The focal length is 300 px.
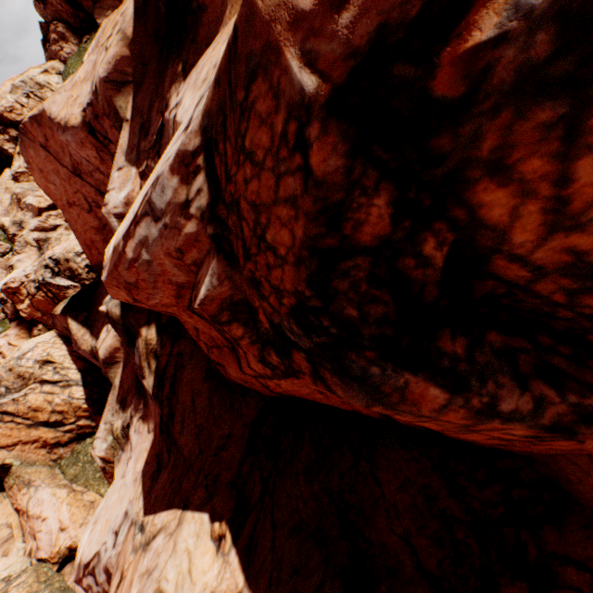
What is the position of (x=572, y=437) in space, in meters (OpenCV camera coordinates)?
(3.98, 2.04, 4.28)

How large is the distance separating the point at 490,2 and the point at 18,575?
3385 cm

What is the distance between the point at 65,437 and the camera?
2559 centimetres

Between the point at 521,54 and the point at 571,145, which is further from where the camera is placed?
the point at 571,145

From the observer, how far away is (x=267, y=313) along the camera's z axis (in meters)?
5.34

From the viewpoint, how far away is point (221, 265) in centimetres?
577

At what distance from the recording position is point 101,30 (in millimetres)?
16703

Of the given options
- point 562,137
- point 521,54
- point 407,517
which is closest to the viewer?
point 521,54

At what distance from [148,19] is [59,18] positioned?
6091cm

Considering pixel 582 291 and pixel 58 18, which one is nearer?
pixel 582 291

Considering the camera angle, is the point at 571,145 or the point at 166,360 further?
the point at 166,360

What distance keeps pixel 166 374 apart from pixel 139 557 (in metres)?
6.14

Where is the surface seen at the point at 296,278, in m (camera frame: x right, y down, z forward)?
(-0.01, -0.25, 4.18)

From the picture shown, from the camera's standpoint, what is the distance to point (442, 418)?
14.7 feet

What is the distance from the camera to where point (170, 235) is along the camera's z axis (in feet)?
20.8

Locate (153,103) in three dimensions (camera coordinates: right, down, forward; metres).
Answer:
(-5.90, -7.96, 12.22)

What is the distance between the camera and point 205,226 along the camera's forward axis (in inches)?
227

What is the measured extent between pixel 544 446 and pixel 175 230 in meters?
8.00

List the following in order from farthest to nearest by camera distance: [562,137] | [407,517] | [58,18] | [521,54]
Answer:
[58,18] > [407,517] > [562,137] > [521,54]

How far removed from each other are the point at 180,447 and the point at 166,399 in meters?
2.24

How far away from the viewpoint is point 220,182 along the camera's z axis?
17.2ft

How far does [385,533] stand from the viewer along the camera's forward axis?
668 centimetres

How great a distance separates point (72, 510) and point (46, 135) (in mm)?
26895
